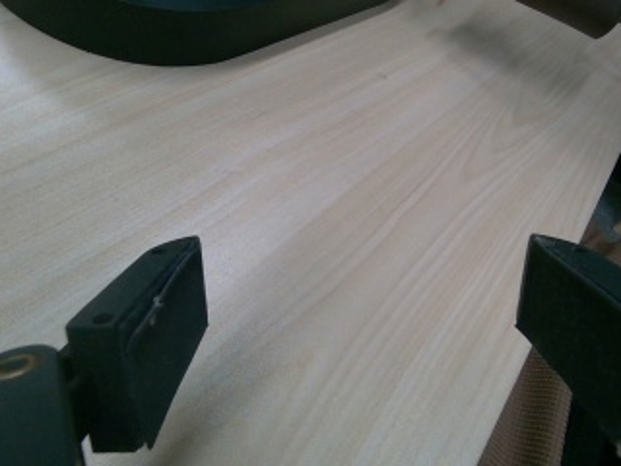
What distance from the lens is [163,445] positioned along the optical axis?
0.398 ft

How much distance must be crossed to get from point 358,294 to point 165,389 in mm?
102

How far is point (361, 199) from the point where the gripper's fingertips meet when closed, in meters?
0.09

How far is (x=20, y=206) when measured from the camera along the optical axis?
14.5cm

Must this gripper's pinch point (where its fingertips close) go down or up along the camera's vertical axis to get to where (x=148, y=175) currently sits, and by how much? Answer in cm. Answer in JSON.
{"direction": "up", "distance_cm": 2.9}

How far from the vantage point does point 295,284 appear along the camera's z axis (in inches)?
6.39

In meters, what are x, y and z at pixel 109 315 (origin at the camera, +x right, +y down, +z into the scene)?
(-0.031, 0.013, 0.066)

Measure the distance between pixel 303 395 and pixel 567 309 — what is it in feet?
0.29

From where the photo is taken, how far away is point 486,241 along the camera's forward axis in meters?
0.21

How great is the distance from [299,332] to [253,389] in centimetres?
2.6

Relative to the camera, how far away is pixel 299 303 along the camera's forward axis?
0.16 metres

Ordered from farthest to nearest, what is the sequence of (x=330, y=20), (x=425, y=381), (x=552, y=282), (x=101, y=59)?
(x=330, y=20) > (x=101, y=59) > (x=425, y=381) > (x=552, y=282)

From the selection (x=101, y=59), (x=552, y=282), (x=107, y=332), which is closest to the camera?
(x=107, y=332)

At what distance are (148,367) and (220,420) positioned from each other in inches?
2.69

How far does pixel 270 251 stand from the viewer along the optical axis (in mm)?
167

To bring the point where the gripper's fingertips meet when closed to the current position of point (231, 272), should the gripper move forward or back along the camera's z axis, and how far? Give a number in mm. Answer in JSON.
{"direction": "forward", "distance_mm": 44}

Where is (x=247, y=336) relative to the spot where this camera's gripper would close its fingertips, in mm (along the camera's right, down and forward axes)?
(-35, 29, 33)

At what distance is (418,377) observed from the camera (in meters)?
0.16

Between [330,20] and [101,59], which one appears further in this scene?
[330,20]

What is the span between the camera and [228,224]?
6.57 inches

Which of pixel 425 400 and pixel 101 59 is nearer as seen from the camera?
pixel 425 400

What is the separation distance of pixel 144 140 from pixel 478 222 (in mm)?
163

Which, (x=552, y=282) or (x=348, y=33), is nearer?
(x=552, y=282)

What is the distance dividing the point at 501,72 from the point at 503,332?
0.721 feet

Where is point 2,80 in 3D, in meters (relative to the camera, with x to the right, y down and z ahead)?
(-0.122, -0.061, 0.169)

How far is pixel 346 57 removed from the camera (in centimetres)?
25.5

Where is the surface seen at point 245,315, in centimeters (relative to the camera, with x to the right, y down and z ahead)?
(-2.3, 2.9, 14.9)
